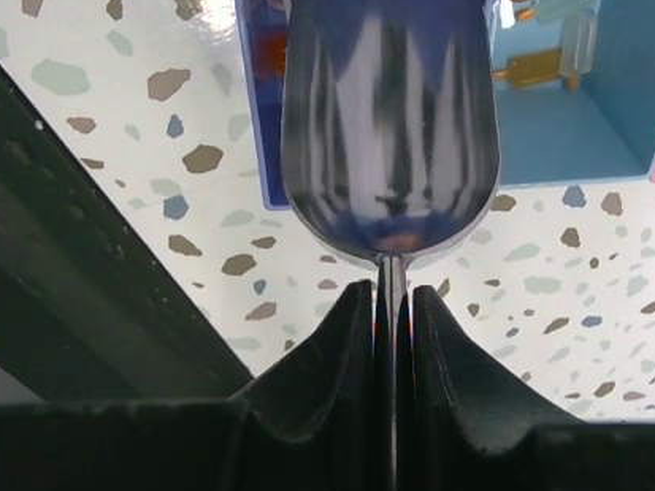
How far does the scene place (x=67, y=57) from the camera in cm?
25.5

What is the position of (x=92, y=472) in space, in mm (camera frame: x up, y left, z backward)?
(-12, 12, -34)

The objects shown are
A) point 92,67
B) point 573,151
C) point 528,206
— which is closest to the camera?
point 573,151

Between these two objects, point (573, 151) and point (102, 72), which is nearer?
point (573, 151)

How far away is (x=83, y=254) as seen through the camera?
32.2 centimetres

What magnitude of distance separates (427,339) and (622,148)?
17.1 cm

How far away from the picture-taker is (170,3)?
0.797 ft

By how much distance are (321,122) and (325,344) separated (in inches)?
1.73

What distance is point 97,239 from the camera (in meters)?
0.32

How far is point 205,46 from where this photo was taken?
256 millimetres

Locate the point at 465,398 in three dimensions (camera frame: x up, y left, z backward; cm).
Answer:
(-2.0, -1.8, -8.0)

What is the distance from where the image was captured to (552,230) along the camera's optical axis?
1.140 ft

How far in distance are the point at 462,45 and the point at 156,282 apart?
0.845 ft

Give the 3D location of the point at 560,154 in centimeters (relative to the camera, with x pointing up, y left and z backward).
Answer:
(3.6, -9.1, -23.5)

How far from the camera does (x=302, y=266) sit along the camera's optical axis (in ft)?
1.14

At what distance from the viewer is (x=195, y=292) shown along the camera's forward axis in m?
0.35

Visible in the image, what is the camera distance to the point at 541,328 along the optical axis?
0.41m

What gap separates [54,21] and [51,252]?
11.9 cm

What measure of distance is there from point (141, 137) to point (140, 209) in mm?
42

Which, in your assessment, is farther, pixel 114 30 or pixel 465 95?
pixel 114 30

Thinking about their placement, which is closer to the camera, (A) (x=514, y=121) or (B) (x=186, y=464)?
(B) (x=186, y=464)

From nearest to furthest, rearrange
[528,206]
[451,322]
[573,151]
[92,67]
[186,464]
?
[186,464]
[451,322]
[573,151]
[92,67]
[528,206]

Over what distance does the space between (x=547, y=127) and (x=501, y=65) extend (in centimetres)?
3.8
